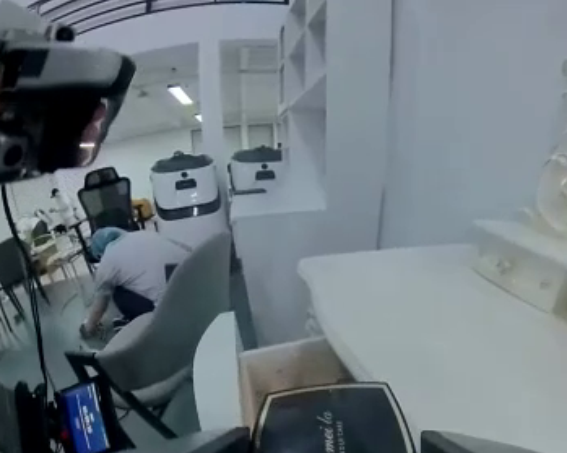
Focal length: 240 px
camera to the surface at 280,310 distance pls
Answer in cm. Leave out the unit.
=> 106.1
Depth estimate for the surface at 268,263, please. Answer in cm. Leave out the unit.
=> 99.8
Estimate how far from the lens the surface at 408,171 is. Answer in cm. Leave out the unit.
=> 82.5
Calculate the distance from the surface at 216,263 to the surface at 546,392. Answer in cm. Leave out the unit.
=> 60.4
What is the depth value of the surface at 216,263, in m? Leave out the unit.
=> 0.564
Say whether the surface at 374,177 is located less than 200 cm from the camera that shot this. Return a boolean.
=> true
